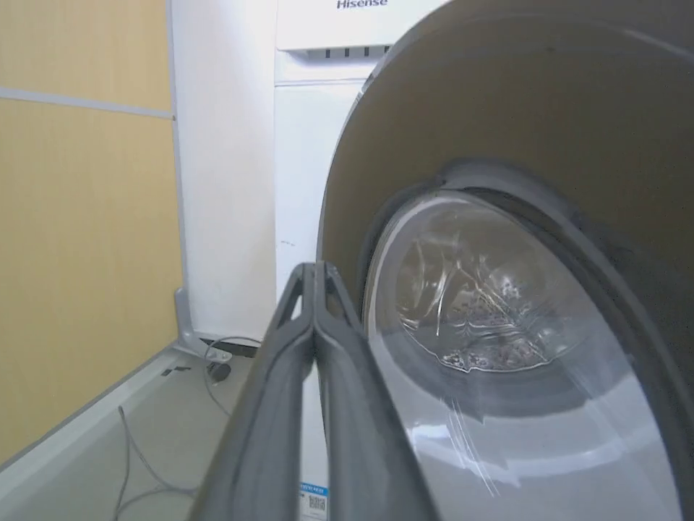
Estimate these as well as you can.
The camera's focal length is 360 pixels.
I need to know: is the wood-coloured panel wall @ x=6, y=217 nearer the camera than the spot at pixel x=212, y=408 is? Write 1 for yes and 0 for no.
1
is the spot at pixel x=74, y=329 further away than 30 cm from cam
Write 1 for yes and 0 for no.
1
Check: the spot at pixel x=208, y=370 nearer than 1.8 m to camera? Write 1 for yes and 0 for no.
1
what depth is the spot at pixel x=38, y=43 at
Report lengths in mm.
Roughly 595 mm.
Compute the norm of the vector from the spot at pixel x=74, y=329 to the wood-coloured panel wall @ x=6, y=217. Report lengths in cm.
Best guess: 29.0 cm.
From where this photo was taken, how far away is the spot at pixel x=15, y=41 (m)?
I'd estimate 0.558 m.
